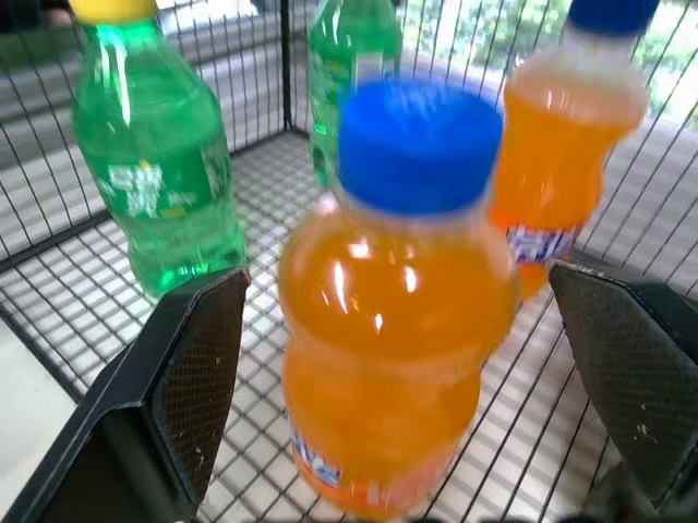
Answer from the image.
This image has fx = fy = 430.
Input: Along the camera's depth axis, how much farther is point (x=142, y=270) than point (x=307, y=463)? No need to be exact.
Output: Something like 8 cm.
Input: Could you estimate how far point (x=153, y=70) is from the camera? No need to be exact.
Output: Close to 17 cm.
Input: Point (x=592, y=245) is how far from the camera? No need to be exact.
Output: About 32 cm from the camera.
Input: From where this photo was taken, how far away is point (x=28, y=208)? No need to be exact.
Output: Looks like 29 cm.
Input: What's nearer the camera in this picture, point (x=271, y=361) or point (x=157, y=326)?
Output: Looks like point (x=157, y=326).
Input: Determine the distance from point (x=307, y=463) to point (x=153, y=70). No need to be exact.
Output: approx 16 cm
